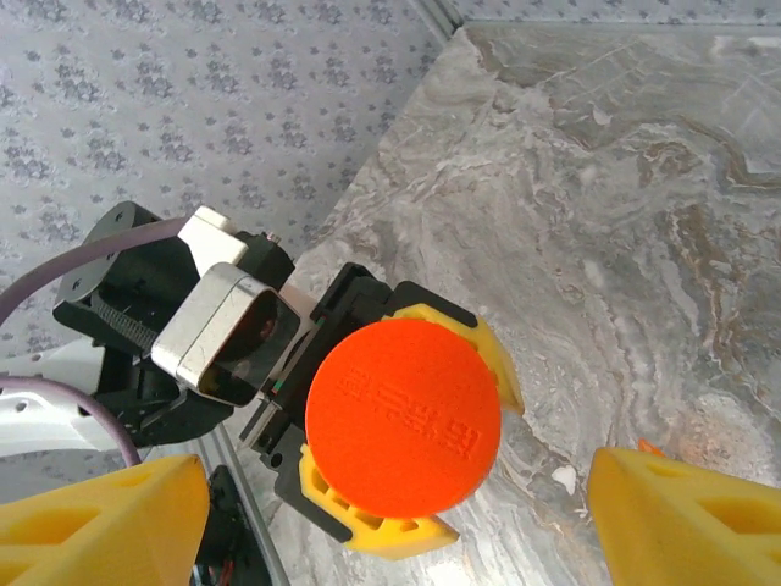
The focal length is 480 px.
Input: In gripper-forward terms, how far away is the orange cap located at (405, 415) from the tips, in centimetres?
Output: approx. 2.3 centimetres
